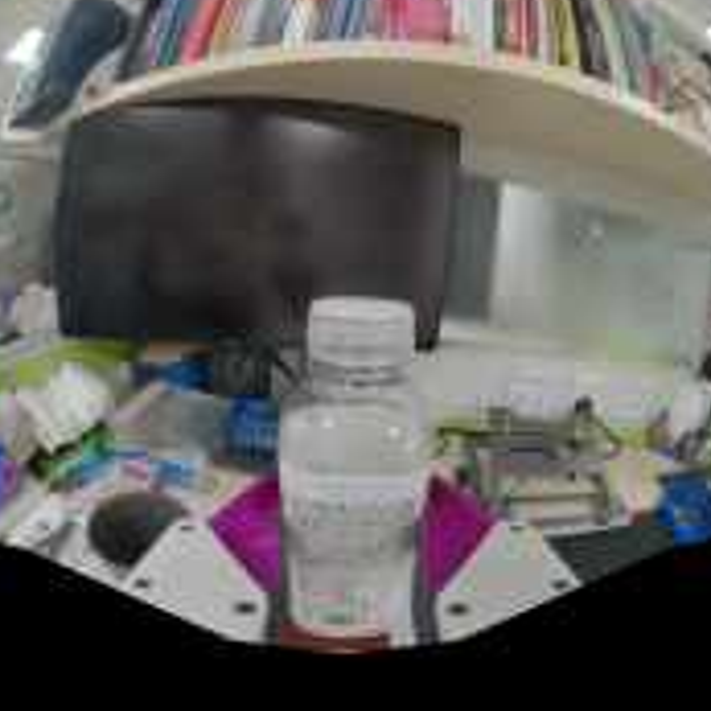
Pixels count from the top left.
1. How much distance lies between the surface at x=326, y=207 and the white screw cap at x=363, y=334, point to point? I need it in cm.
around 36.7 centimeters
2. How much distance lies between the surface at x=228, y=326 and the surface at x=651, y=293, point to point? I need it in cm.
around 71.7 centimeters
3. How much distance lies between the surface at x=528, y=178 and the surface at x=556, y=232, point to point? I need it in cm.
around 9.9 centimeters
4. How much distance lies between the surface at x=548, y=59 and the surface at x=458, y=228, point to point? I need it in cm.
around 31.9 centimeters
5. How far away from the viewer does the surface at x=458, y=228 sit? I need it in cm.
around 52.6 centimeters
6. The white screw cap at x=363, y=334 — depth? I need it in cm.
around 9.8 centimeters
